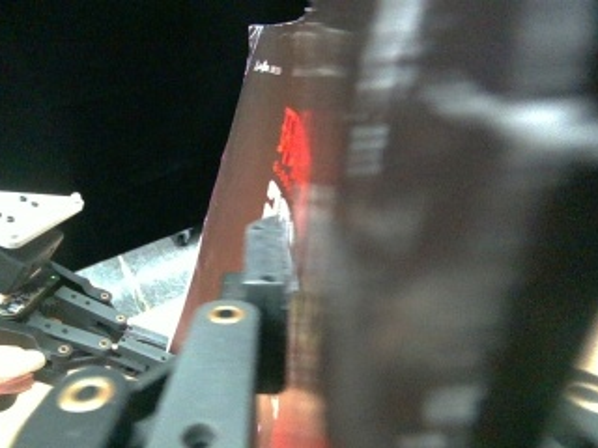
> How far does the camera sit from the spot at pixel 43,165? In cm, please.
approximately 112.3cm
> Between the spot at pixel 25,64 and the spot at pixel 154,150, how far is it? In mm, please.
approximately 429mm
